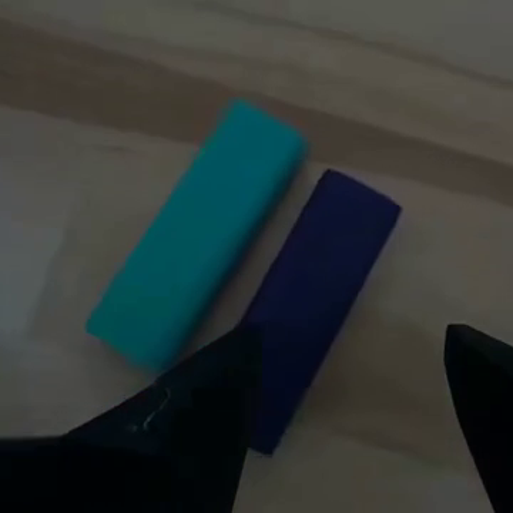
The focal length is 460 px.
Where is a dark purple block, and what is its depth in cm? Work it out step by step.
Pixel: (314, 305)
Endpoints: (258, 289), (338, 332)
Span in the image = √((338 - 258)² + (332 - 289)²) = 91 px
Actual span ≈ 2.4 cm
Depth = focal length · actual span / span in the image = 460 · 2.4 / 91 = 12.1 cm
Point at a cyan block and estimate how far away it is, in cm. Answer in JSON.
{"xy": [198, 234], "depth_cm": 12.3}
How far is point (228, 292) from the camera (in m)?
0.136
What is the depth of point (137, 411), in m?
0.063
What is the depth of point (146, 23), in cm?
14.7
